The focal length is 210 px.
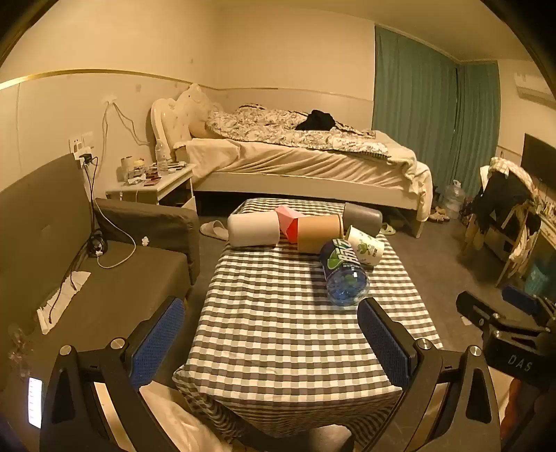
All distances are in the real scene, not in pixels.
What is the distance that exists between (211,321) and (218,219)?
4.263 ft

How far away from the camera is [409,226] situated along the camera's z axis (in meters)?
1.62

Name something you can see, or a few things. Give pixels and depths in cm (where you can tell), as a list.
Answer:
- dark sofa [133, 284]: 59.1 cm
- brown paper cup [320, 233]: 39.6 cm
- clear blue-labelled cup [344, 275]
- checked table [278, 330]: 28.6 cm
- pink cup [288, 223]: 45.4 cm
- bed [306, 156]: 130.6 cm

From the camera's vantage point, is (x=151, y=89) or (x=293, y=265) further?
(x=151, y=89)

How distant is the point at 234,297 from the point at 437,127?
368.3cm

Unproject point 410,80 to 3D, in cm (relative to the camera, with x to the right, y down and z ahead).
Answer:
(200.8, -225.2, 191.9)

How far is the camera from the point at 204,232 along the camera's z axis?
1.38 meters

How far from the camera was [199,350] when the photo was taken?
0.814ft

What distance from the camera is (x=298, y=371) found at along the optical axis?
232mm

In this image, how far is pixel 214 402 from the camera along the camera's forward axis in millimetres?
210

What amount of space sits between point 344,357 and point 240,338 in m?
0.15

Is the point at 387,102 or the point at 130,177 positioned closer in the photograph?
the point at 130,177

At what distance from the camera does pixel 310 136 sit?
135.1 centimetres

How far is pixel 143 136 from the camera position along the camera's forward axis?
1.17 metres

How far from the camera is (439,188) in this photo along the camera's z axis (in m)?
2.59

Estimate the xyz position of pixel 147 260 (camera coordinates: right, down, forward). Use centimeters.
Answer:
(-45.5, 8.3, 69.8)

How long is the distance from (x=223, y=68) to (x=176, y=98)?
125.6 centimetres

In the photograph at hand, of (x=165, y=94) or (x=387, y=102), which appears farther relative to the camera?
(x=387, y=102)
